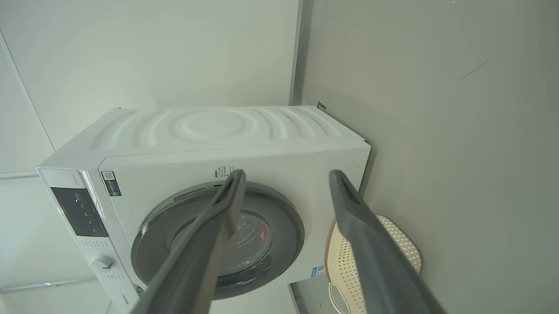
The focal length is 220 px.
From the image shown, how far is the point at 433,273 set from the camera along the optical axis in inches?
16.65

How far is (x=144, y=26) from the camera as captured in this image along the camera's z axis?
0.75 meters

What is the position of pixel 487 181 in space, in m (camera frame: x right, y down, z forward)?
(0.335, 0.012, 0.330)

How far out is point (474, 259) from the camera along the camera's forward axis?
13.64 inches

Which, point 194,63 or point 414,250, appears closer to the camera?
point 414,250

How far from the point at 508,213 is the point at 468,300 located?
170 mm

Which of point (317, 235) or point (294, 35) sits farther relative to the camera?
point (294, 35)

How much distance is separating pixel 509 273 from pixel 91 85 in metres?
1.26

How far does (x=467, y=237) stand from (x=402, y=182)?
0.17m

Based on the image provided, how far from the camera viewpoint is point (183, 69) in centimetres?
85.1

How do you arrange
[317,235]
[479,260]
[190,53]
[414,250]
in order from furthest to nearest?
1. [190,53]
2. [317,235]
3. [414,250]
4. [479,260]

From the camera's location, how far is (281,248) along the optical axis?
577 mm

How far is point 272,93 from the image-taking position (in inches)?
38.67

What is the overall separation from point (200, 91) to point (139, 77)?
0.755ft

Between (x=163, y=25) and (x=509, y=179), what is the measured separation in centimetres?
105.7

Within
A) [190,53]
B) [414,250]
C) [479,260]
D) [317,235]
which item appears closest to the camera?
[479,260]

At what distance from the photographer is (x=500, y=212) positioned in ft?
1.02

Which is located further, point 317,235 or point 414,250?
point 317,235

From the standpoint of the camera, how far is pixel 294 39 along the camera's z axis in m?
0.91

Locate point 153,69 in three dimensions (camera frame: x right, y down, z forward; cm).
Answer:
(-49.2, -41.3, 82.6)

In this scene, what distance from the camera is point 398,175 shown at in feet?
1.68

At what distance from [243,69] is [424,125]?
736 millimetres

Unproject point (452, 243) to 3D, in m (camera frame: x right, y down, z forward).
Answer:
(0.322, 0.130, 0.385)
